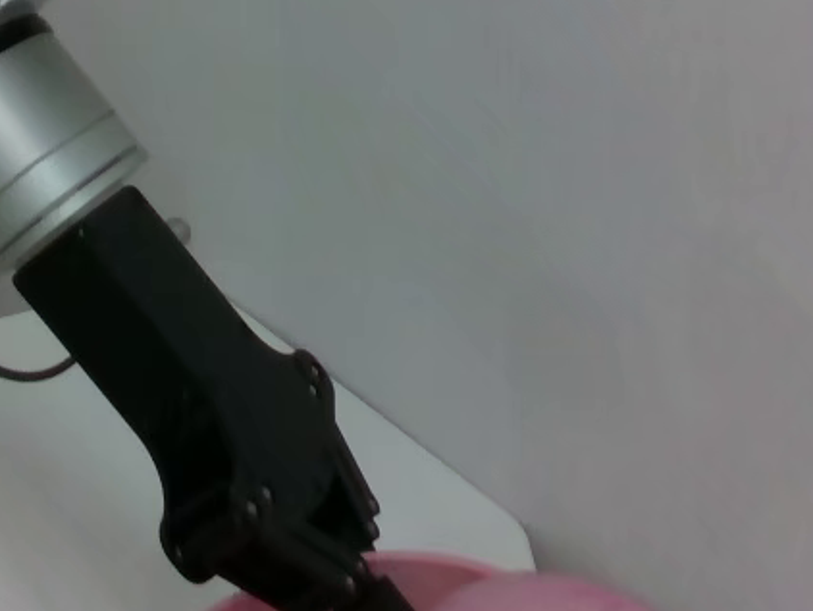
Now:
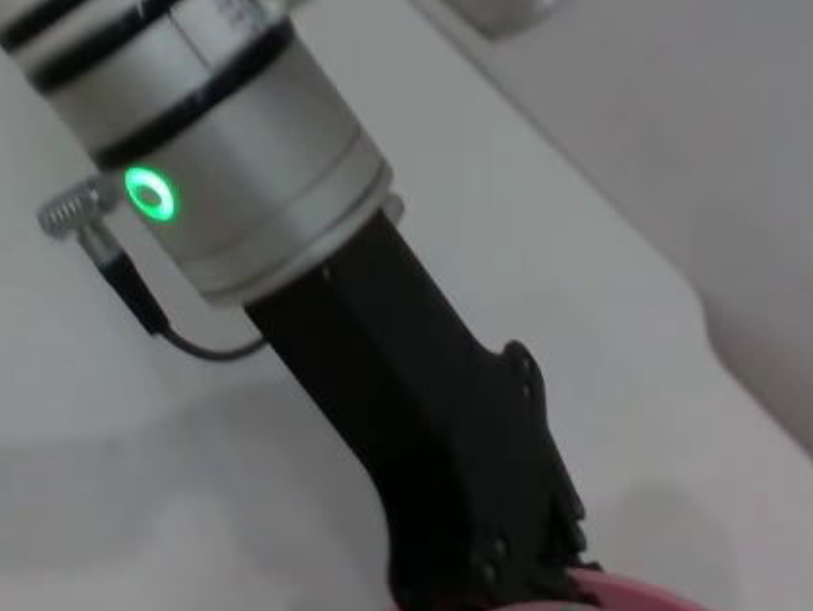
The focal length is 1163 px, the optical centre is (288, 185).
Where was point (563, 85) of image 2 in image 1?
[376, 342]
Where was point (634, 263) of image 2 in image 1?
[465, 496]
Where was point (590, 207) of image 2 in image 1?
[419, 452]
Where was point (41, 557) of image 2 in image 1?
out of view
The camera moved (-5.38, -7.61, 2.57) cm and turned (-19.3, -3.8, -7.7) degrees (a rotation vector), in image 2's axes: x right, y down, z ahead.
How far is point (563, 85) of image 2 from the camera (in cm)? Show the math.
In image 1: (376, 342)
Lens distortion: small
Without the rotation = (376, 342) rotated by (19.3, 3.8, 7.7) degrees = (460, -37)
Parallax in y = -37 − 85 = -122 px
Pixels from centre = -37 − 185 = -222 px
Depth = (focal length × move down − pixels from centre × move ahead) ÷ parallax = (1163 × (-7.61) − (-222) × 2.57) ÷ (-122) = (-8850.43 − (-570.54)) ÷ (-122) = -8279.89 ÷ (-122) = 67.9 cm
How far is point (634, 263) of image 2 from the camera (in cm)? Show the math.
In image 1: (465, 496)
Lens distortion: small
Without the rotation = (465, 496) rotated by (19.3, 3.8, 7.7) degrees = (521, 125)
Parallax in y = 125 − 263 = -138 px
Pixels from centre = 125 − 185 = -60 px
Depth = (focal length × move down − pixels from centre × move ahead) ÷ parallax = (1163 × (-7.61) − (-60) × 2.57) ÷ (-138) = (-8850.43 − (-154.2)) ÷ (-138) = -8696.23 ÷ (-138) = 63.0 cm
